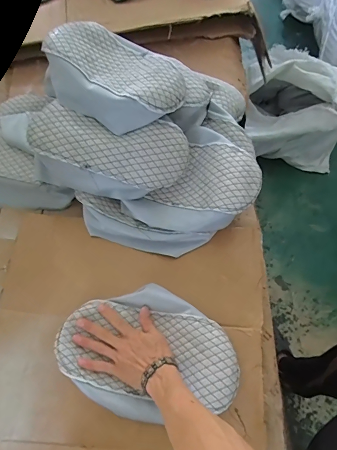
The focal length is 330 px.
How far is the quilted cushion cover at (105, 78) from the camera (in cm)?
67.5
